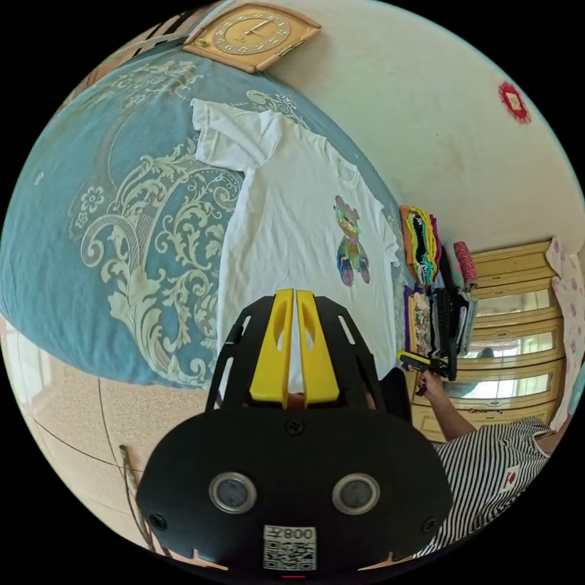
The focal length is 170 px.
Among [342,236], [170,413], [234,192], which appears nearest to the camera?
[234,192]

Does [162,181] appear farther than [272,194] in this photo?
No

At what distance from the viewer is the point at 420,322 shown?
86.5 centimetres

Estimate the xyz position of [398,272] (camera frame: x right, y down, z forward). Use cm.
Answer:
(54.1, -13.5, 79.9)

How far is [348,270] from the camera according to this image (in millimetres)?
463

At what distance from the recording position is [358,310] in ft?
1.555

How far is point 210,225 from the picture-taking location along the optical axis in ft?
0.781

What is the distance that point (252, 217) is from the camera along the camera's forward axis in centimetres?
28.1

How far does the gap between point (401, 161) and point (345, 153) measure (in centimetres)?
52.1

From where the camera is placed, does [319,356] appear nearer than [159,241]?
Yes

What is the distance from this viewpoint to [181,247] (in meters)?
0.208

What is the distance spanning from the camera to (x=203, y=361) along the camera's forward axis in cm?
20.8

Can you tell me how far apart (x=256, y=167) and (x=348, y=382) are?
0.402 meters

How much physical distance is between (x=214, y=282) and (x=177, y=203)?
5.58 inches

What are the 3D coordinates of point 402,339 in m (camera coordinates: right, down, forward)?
(0.536, 0.209, 0.741)

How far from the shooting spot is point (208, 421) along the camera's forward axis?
4.6cm

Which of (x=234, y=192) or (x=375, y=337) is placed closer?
(x=234, y=192)

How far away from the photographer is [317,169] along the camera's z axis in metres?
0.428

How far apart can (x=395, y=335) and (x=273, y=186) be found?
0.744 m

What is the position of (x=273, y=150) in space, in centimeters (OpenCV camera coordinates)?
(-5.2, -36.1, 32.6)

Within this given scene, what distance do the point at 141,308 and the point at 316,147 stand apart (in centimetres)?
64.5

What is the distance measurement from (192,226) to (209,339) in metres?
0.169

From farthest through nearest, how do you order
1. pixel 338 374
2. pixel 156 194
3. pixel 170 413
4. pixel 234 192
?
pixel 170 413 → pixel 234 192 → pixel 156 194 → pixel 338 374
